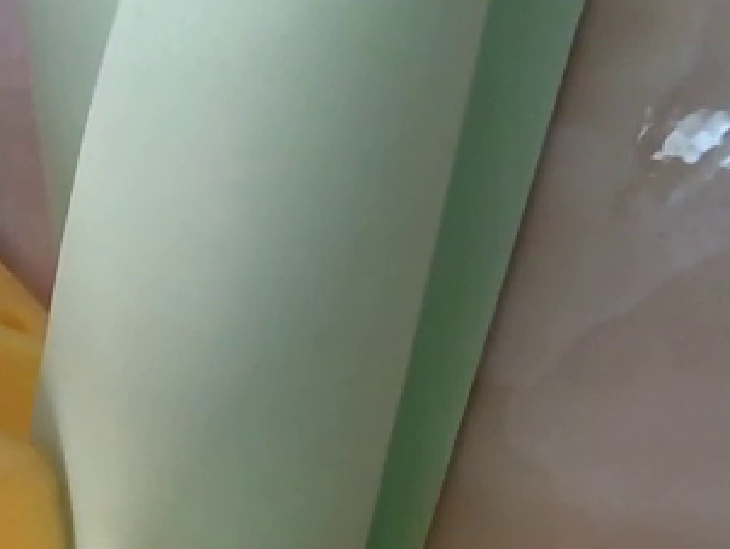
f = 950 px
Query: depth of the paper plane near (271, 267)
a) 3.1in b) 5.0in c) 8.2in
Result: a
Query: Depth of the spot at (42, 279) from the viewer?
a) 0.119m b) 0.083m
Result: a
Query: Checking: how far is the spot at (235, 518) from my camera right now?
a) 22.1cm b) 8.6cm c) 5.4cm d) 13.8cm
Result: b
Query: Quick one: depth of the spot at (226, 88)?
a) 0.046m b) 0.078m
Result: b
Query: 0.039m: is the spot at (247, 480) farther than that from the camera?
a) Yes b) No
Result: a
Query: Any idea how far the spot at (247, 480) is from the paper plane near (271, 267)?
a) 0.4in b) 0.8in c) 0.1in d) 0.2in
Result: b
